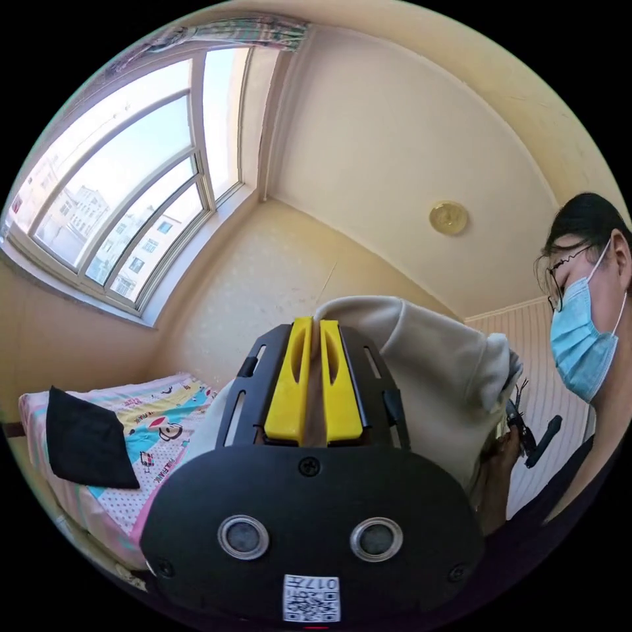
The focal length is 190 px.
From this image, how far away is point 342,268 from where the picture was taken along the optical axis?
2.122 meters

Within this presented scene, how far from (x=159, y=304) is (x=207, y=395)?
0.956m

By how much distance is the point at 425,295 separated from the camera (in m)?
2.381

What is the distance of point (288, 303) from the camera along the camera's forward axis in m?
1.917

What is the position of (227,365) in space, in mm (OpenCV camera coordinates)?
(-907, 422, 1668)

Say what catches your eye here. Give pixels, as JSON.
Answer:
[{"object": "white long sleeve", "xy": [433, 375]}, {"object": "folded black garment", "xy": [83, 441]}, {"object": "window", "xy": [118, 198]}]

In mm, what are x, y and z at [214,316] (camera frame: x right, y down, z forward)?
(-1065, -56, 1715)

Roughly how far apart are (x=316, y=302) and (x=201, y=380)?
4.699ft

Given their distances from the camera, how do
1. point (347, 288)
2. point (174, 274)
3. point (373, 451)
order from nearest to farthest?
point (373, 451) < point (174, 274) < point (347, 288)

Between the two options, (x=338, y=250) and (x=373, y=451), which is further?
(x=338, y=250)

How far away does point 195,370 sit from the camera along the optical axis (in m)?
1.555

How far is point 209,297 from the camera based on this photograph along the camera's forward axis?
1733 millimetres

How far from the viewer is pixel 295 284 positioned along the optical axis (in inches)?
77.50

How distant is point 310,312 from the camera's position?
5.966ft

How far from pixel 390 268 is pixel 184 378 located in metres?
2.607

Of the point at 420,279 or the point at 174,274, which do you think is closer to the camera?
the point at 174,274

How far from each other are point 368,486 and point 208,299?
6.798 feet

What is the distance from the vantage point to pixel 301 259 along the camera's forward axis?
2.033 meters
